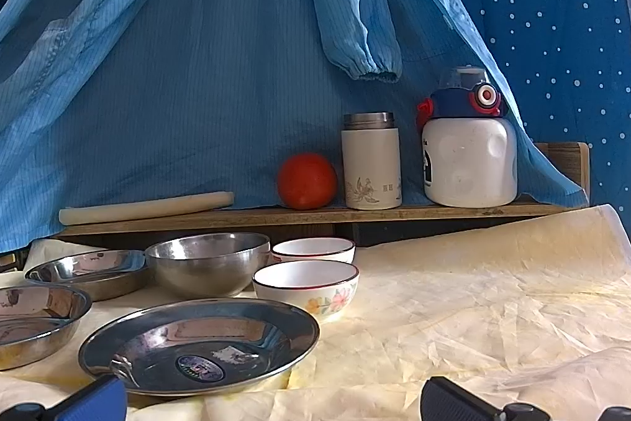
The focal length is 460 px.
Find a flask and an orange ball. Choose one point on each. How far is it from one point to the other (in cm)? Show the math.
Flask: pixel (371, 160), depth ~ 49.9 cm
Orange ball: pixel (307, 180), depth ~ 52.8 cm
Offset across the image ~ 7.2 cm
Depth offset = 52.8 - 49.9 = 2.9 cm
Distance = sqrt(offset across the image**2 + depth offset**2) = sqrt(7.2**2 + 2.9**2) = 7.8 cm
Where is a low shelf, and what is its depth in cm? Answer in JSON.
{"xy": [292, 217], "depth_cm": 53.2}
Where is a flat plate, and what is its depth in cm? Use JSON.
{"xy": [200, 344], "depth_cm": 34.4}
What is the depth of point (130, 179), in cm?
61.3
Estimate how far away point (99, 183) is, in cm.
60.4
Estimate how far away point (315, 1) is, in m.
0.469
